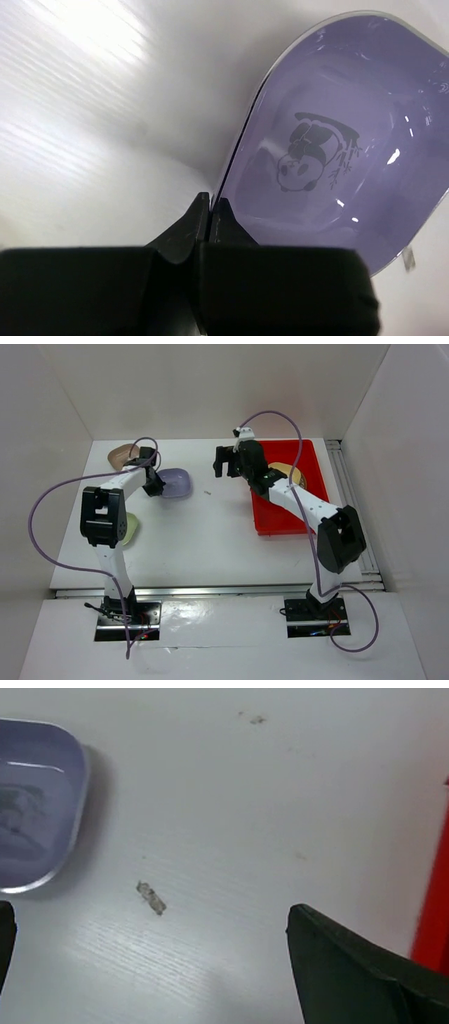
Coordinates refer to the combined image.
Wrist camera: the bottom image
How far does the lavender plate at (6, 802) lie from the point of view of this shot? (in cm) 41.2 cm
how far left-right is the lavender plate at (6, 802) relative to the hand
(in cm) Left 13.5 cm
